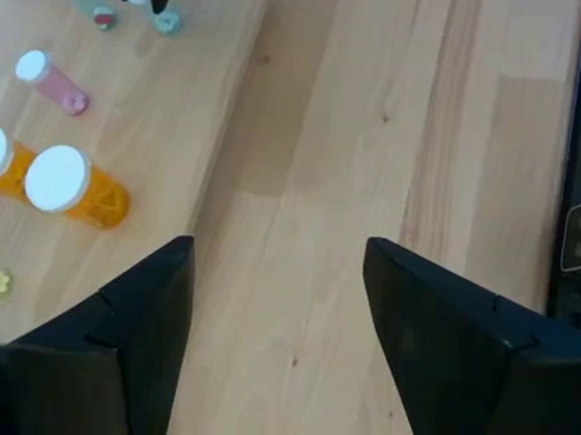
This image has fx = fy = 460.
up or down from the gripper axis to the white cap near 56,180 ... Down
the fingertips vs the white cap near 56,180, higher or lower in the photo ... Lower
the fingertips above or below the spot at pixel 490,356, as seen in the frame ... Above
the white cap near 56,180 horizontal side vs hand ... Left
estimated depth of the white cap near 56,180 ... 29.5 cm
